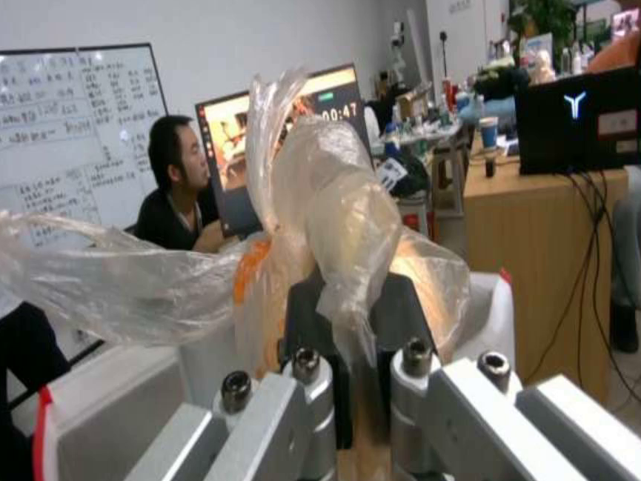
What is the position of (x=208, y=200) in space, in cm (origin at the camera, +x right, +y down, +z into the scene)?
(-50.7, -13.5, 161.5)

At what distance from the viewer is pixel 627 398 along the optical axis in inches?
54.29

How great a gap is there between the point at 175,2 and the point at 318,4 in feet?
7.022

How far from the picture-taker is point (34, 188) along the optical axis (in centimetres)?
197.0

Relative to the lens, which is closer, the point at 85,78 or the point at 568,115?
the point at 568,115

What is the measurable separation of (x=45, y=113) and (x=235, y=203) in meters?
1.544

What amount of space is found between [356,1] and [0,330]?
5169 mm

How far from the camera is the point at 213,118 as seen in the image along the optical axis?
4.089 ft

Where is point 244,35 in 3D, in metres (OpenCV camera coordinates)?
(-0.725, -1.475, 3.422)

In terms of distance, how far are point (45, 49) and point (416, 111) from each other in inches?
98.83

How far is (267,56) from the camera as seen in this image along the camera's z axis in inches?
144.85

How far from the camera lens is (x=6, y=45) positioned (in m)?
1.929

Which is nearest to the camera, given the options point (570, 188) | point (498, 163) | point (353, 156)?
point (353, 156)

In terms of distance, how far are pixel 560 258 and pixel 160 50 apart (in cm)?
274.8

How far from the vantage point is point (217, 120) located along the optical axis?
125.0 centimetres

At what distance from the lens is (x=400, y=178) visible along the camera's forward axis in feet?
5.130

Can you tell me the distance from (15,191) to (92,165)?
0.421 m

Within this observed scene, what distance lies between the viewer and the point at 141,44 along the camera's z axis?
8.312 ft

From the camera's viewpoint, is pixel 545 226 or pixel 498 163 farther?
pixel 498 163

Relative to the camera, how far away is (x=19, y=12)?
1.985 meters

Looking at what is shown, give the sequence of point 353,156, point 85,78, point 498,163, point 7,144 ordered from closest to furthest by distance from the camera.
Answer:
point 353,156 < point 498,163 < point 7,144 < point 85,78

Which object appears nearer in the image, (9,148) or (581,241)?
(581,241)

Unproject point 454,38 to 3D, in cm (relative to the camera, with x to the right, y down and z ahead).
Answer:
(199.7, -226.0, 536.3)
